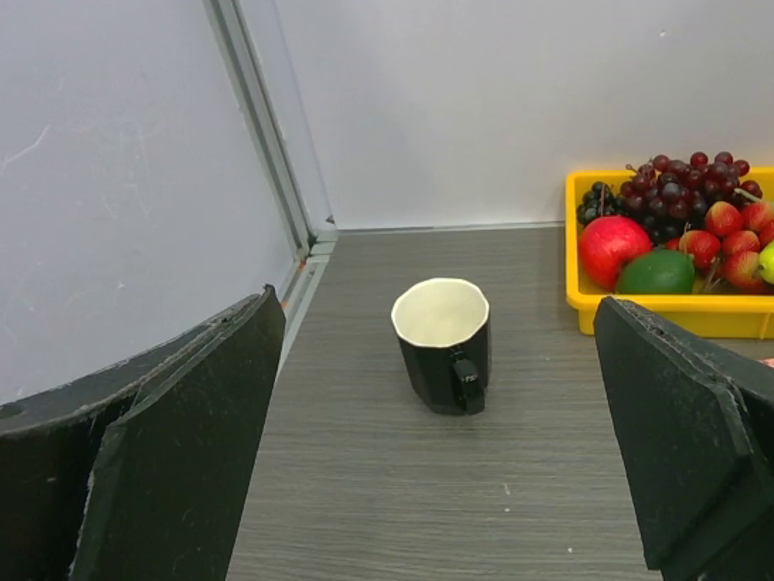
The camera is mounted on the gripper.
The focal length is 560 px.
Input: Is the black cup's width under 2 inches? Answer yes or no.
Output: No
Input: Longest visible extent of the black cup?
Output: 4.7 inches
Input: What's the range from the camera to the black cup?
Output: 20.2 inches
